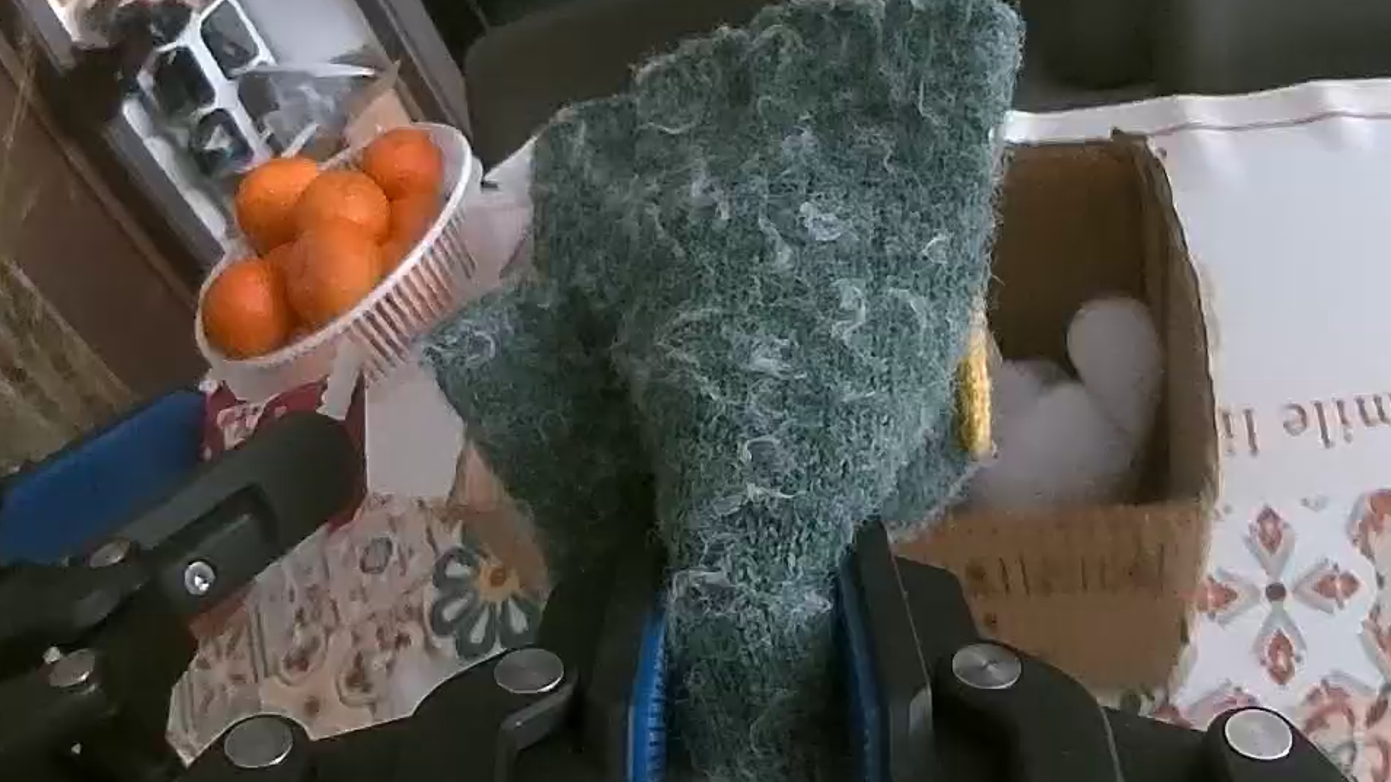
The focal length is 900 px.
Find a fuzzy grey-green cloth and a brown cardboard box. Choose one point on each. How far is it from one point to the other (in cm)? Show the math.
Fuzzy grey-green cloth: at (723, 356), depth ~ 10.2 cm
Brown cardboard box: at (1096, 586), depth ~ 22.9 cm
Difference in the image plane ~ 12.9 cm
Depth difference = 22.9 - 10.2 = 12.7 cm
Distance = sqrt(difference in the image plane**2 + depth difference**2) = sqrt(12.9**2 + 12.7**2) = 18.1 cm
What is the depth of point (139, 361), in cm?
178.0
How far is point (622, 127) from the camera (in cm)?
14.7
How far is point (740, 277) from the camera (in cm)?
11.0
